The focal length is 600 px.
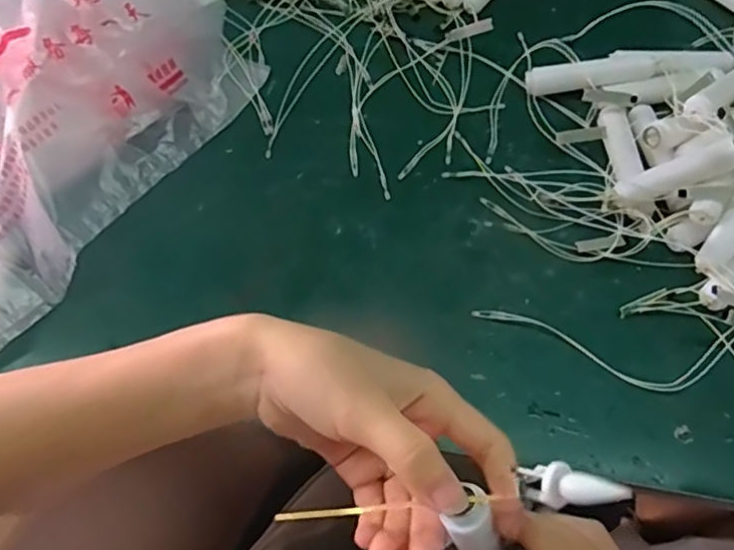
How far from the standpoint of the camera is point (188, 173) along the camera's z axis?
1.460 feet

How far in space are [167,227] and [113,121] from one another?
0.265 feet

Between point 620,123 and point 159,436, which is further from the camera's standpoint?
point 620,123

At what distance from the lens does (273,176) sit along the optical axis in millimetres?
446

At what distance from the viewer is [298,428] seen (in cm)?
27.8

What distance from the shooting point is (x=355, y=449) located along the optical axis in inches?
11.19

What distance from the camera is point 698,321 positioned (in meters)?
0.343

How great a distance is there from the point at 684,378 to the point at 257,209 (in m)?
0.296

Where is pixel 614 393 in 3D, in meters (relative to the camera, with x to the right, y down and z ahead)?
(0.141, 0.068, 0.333)

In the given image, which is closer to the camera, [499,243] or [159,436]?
[159,436]

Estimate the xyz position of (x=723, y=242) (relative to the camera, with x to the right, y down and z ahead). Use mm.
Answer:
(211, -19, 347)

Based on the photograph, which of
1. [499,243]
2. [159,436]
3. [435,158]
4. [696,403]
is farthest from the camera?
[435,158]

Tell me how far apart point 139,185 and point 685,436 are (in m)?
0.379

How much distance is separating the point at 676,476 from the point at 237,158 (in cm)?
35.7

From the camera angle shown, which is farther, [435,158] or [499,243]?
[435,158]

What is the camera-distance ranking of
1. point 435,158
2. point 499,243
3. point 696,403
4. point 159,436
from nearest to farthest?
point 159,436 < point 696,403 < point 499,243 < point 435,158

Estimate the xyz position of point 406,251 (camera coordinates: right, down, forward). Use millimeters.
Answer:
(27, -15, 397)

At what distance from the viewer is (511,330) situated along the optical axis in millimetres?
358

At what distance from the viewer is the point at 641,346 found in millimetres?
344

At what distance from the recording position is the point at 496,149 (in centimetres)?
43.2

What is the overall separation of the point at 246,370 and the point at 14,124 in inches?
10.04

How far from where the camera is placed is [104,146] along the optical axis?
1.405 feet

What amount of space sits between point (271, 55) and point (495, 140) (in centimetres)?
20.4
